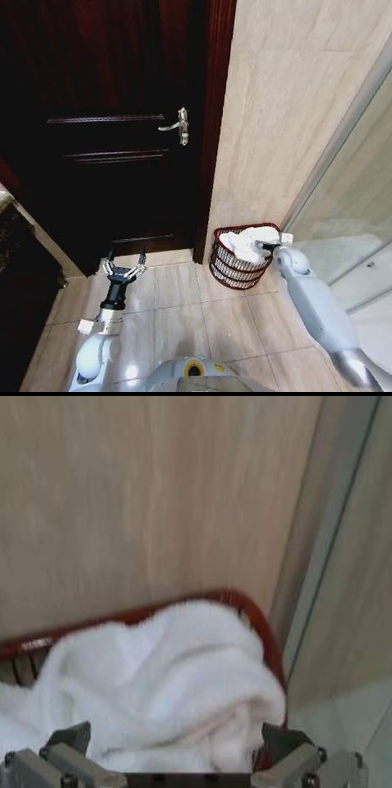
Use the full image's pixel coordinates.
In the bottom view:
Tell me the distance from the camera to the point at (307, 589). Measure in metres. It's about 0.470 m away.
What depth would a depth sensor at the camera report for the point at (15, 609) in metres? It's 0.368 m away.
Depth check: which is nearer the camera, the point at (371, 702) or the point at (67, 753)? The point at (67, 753) is nearer the lens.
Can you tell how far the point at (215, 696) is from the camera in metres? 0.334 m or so.
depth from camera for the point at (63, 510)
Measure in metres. Roughly 0.339 m from the viewpoint.
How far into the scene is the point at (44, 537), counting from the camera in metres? 0.344 m from the camera.
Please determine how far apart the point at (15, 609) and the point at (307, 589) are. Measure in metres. They're about 0.348 m apart.
